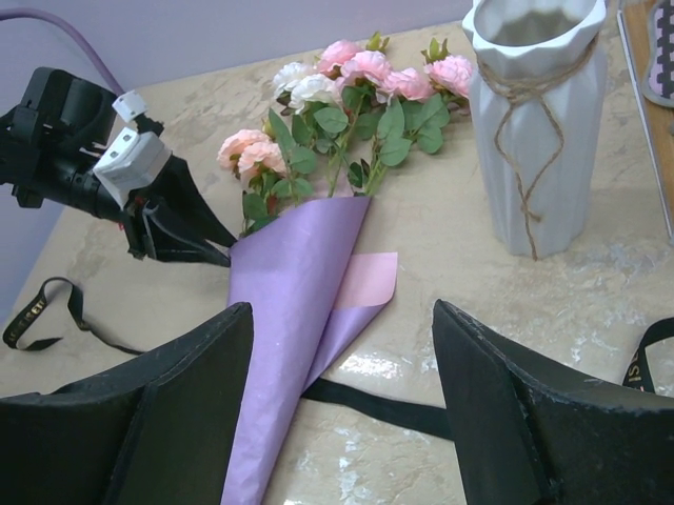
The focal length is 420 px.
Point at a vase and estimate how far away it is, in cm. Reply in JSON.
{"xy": [539, 79], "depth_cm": 21.8}
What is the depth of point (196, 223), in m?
0.441
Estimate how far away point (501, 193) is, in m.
0.320
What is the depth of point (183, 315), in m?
0.542
